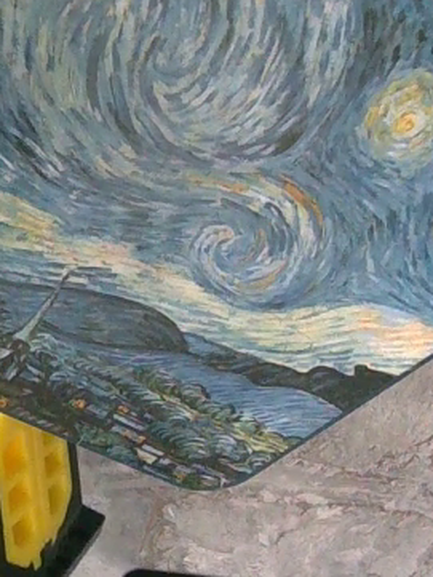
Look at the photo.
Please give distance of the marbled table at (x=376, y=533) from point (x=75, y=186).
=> 0.301 m
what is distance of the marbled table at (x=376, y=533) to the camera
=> 0.340 m
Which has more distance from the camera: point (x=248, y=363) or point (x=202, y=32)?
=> Point (x=248, y=363)
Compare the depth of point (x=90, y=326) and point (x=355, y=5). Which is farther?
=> Point (x=90, y=326)
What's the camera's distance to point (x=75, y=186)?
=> 0.103 m
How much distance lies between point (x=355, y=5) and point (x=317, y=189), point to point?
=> 0.029 m
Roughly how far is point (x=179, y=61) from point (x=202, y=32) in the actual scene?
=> 0.005 m
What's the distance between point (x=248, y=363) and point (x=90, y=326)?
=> 0.034 m
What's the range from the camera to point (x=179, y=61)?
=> 0.091 m
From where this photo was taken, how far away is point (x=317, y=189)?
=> 0.106 m
